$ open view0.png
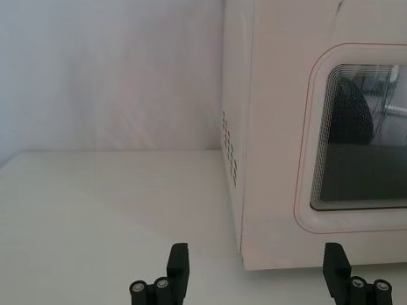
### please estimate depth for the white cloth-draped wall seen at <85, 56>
0.518 metres

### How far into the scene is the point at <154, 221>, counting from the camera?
0.419 metres

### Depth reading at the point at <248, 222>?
0.294 metres

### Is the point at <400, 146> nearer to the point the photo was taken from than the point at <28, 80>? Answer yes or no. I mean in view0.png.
Yes

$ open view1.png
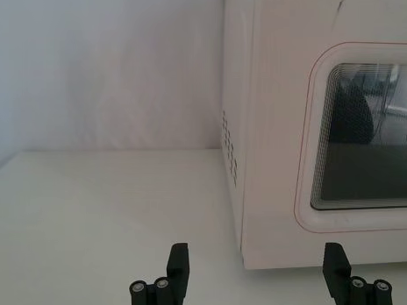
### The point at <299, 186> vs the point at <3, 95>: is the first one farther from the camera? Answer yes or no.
No

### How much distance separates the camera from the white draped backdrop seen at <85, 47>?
0.513 metres

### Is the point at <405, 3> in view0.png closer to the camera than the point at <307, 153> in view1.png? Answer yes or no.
Yes

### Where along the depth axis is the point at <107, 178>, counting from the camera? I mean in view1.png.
0.500 metres

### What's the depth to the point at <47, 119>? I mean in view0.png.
0.558 metres

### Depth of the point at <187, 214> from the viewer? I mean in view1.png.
0.428 metres

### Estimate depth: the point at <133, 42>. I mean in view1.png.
0.511 metres

